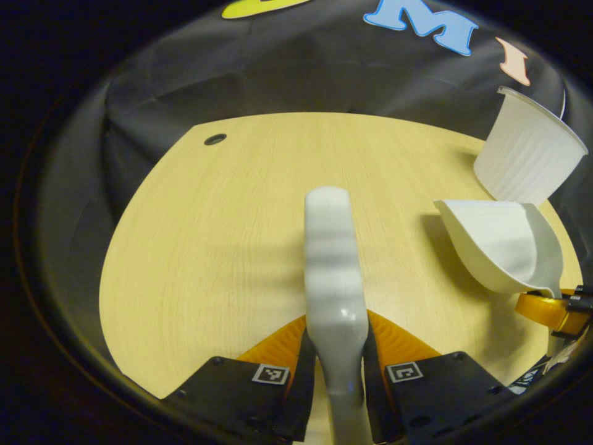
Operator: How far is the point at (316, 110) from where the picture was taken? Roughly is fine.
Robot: approx. 37 centimetres
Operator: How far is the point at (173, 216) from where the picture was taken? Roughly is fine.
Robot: approx. 21 centimetres
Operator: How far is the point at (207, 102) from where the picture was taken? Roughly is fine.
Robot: approx. 35 centimetres
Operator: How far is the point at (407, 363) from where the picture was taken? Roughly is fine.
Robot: approx. 5 centimetres
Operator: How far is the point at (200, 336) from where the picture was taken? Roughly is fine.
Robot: approx. 13 centimetres
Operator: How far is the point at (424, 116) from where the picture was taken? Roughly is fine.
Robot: approx. 34 centimetres
